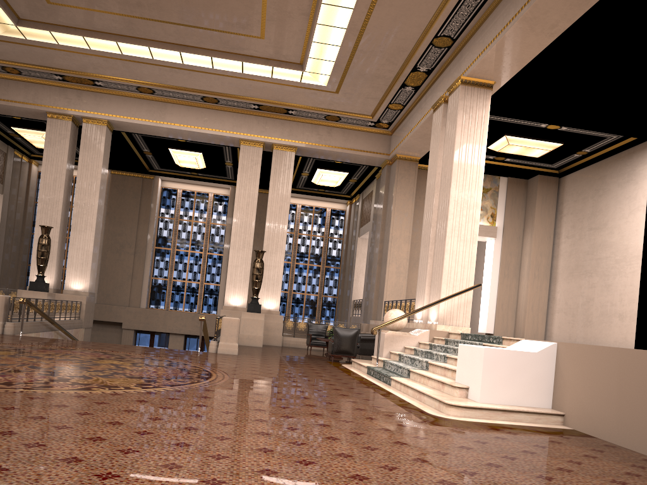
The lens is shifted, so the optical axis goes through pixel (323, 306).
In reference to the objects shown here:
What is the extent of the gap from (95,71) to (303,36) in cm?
667

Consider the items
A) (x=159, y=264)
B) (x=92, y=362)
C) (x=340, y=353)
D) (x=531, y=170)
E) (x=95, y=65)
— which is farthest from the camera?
(x=159, y=264)

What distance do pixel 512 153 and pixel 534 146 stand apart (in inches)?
29.3

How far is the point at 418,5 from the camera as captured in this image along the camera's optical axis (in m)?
11.0

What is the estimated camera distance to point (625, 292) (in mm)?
14558

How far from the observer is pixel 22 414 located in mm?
4274

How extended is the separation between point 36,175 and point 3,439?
23.3 meters

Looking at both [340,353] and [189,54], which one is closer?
[340,353]

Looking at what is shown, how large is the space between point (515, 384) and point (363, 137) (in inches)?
508

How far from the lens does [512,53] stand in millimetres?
10581

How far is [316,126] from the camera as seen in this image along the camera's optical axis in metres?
17.7

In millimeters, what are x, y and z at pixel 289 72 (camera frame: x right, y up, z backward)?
(-884, 6122, -14552)

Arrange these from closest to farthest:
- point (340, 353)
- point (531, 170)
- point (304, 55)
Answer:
point (340, 353), point (304, 55), point (531, 170)

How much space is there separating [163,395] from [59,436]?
210 centimetres

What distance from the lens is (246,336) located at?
52.1ft

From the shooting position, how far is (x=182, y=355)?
10.7 m

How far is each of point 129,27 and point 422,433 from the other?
1258 centimetres

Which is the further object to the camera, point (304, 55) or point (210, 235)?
point (210, 235)

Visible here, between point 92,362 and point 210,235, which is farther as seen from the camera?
point 210,235

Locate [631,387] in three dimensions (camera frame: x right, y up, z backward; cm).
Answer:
(301, -79, -543)

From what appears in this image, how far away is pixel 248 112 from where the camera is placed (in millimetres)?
17391

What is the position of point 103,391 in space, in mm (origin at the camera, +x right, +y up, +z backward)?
(-2265, -880, -5725)

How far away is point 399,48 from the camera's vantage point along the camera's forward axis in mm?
12737
